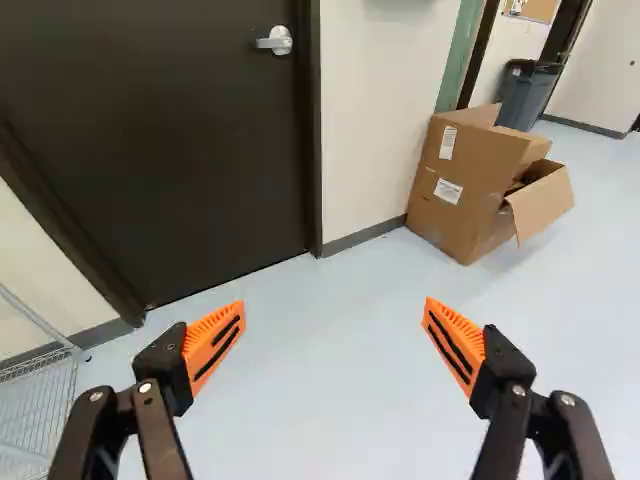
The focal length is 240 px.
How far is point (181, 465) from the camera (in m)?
0.08
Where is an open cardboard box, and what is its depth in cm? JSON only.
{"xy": [464, 185], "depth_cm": 117.8}
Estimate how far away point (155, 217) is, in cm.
93.9
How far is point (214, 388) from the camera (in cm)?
88.1
